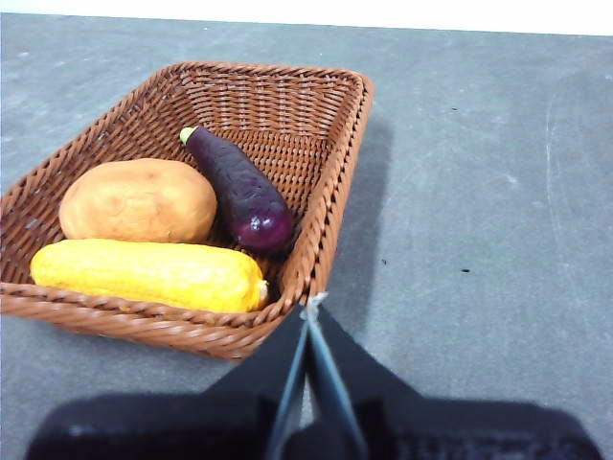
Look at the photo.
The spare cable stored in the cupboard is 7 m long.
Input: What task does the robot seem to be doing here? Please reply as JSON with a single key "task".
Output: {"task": "picking up items from a basket or placing items into it"}
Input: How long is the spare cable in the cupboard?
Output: 7 m
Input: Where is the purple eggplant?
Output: Inside the wicker basket
Input: Compare the depth of the yellow corn cob at pixel (144,273) and the surface at (479,310). Which is farther? Reply in plain English.
Output: The surface at (479,310), I'd say.
Input: Determine the distance from the wicker basket at pixel (335,154) to the dark purple glossy eggplant at pixel (238,186). Reply in plain English.
Output: 2.7 inches or so.
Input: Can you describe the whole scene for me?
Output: A brown woven basket sits on a dark grey surface, holding a purple eggplant, a yellow corn-like item and a rounded brown-orange item. The dark tips of a gripper reach in from the bottom of the view, close to the basket's edge. The surface to the right of the basket is mostly empty.
Input: How far would I have to move to get from the surface at (176,98) to the dark grey table at pixel (479,193) in a straight line? Reply in plain English.
Output: About 10.9 inches.
Input: Based on this photo, what's the distance between the brown-orange potato at pixel (140,200) and the yellow corn cob at pixel (144,273)? Reply in plain English.
Output: My estimate is 1.8 inches.
